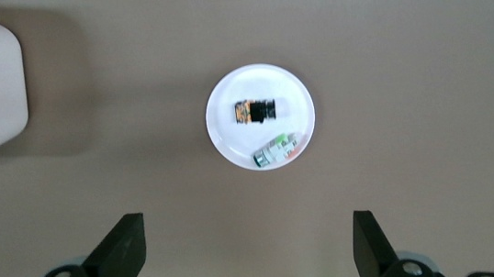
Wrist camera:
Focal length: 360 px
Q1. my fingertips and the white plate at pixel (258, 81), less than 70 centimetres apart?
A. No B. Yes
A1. B. Yes

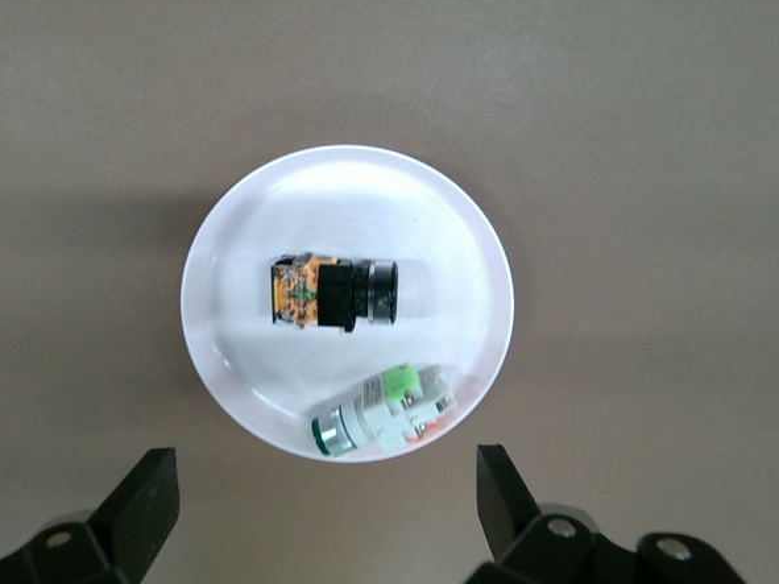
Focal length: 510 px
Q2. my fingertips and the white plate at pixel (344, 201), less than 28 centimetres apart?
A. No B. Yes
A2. B. Yes

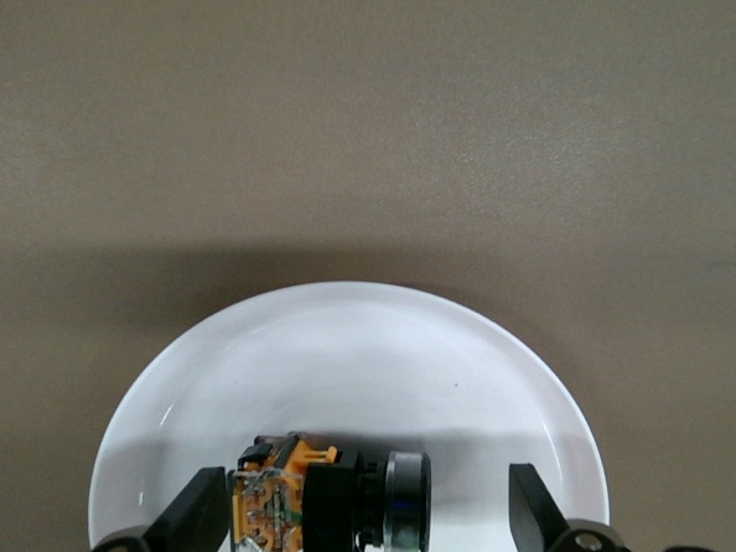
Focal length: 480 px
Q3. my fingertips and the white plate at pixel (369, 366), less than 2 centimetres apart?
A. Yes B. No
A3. B. No

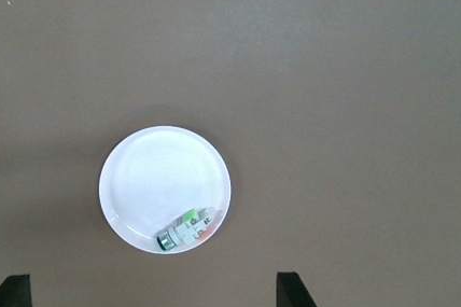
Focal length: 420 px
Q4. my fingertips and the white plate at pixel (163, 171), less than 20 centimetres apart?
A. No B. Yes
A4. A. No

